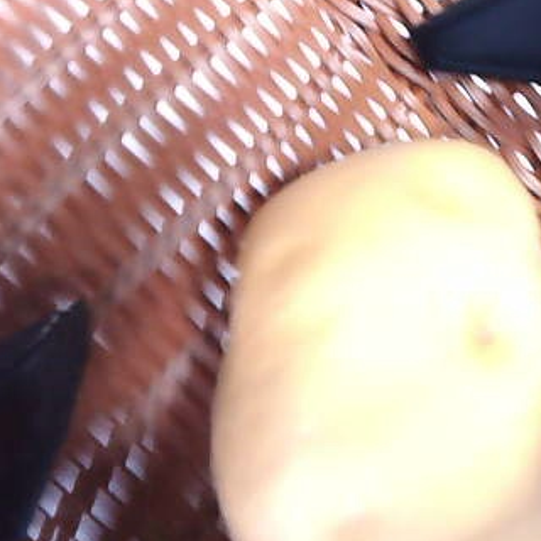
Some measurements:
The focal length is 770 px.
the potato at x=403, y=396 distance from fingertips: 3.9 cm
